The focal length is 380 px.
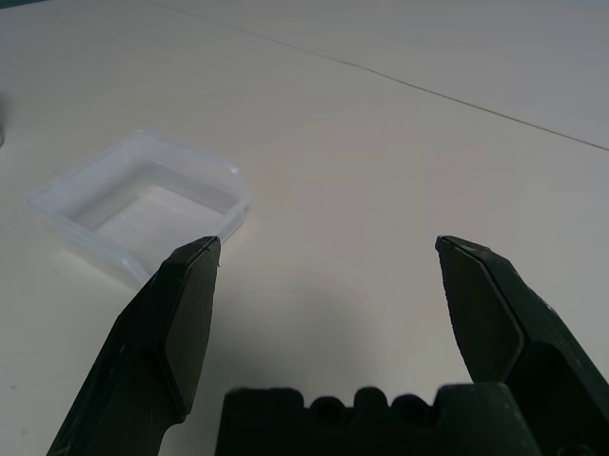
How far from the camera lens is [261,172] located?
1.071ft

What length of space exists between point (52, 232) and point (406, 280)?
0.252 m

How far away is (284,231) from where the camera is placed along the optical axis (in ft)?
0.905

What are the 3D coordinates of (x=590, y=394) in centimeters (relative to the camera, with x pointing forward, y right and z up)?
(6.5, 5.1, -2.9)

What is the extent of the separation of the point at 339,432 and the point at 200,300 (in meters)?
0.058

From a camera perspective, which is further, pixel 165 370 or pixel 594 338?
pixel 594 338

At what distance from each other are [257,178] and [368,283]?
137 mm

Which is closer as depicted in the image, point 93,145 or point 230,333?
point 230,333

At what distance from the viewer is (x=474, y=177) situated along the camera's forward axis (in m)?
0.321

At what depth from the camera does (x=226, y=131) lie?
374mm

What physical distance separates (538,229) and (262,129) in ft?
0.843

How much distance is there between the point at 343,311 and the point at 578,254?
17.2cm

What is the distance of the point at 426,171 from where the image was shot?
1.075ft

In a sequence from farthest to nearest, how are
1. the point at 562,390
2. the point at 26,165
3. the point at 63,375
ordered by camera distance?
the point at 26,165
the point at 63,375
the point at 562,390

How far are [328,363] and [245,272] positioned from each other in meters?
0.082

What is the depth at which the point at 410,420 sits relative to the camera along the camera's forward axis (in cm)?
6.3

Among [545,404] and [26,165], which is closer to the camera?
[545,404]

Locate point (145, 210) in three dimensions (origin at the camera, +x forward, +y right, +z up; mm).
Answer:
(291, -120, 14)

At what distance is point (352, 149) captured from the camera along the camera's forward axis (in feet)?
1.160

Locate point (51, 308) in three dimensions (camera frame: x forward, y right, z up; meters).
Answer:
(0.225, -0.149, -0.049)

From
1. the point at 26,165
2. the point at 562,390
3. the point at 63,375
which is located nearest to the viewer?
the point at 562,390

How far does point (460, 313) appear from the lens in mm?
109

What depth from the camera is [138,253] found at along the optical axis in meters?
0.259
